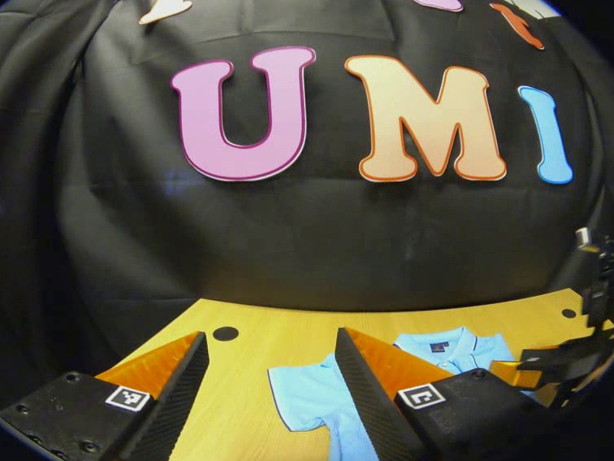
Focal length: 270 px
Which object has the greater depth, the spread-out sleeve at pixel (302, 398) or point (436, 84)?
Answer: Point (436, 84)
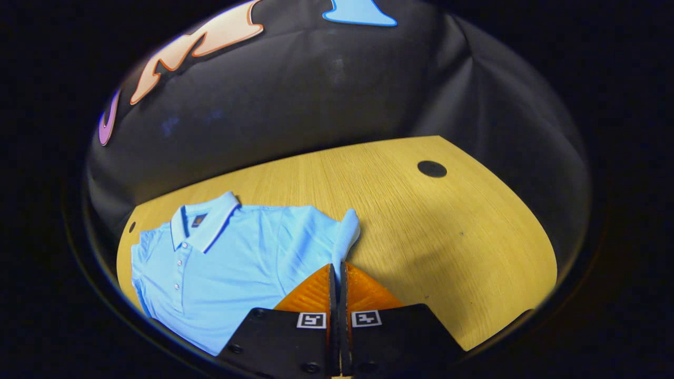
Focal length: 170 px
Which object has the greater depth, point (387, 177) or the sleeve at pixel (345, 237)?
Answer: Point (387, 177)
